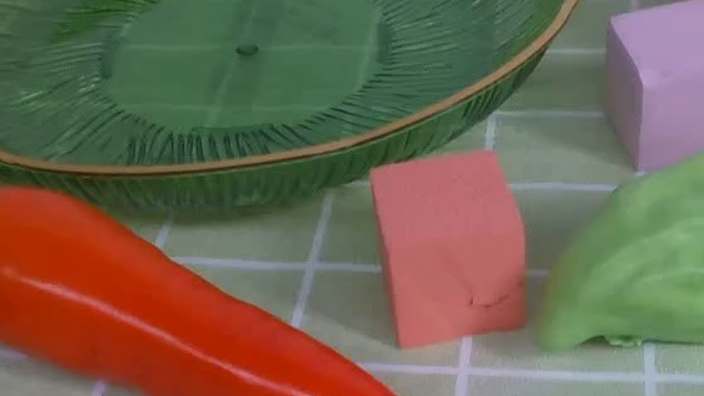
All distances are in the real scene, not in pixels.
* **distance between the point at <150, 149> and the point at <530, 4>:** 14.1 centimetres
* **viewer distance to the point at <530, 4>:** 40.5 centimetres
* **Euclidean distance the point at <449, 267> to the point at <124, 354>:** 8.5 centimetres
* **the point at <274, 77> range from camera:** 41.5 centimetres
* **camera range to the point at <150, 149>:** 38.5 centimetres
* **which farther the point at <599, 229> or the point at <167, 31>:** the point at <167, 31>
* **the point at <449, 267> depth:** 28.7 centimetres
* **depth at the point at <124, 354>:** 28.7 centimetres
